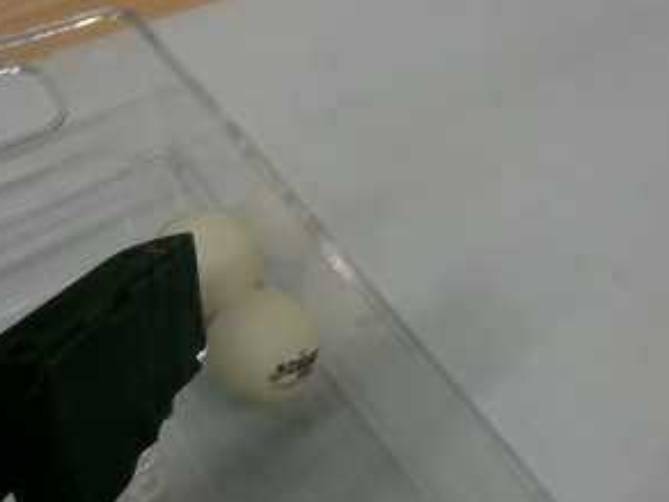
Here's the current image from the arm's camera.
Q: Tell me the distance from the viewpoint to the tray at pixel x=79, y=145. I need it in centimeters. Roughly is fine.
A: 23 centimeters or so.
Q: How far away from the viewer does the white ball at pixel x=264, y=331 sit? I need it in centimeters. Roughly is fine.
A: The depth is 16 centimeters.
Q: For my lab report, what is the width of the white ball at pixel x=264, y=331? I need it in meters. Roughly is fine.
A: Looks like 0.04 meters.
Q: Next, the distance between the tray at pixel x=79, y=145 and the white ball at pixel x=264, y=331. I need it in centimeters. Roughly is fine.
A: Close to 14 centimeters.
